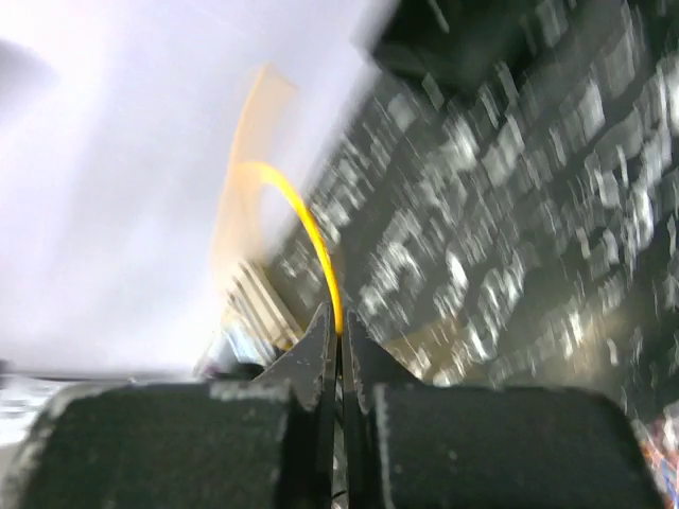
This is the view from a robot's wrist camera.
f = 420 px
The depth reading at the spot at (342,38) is 63.8 centimeters.
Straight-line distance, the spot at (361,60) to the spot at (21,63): 45.5 centimeters.
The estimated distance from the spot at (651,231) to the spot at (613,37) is 19.1 centimeters.
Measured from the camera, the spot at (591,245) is 34.9 centimeters away.
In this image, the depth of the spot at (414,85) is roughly 53.4 centimeters.
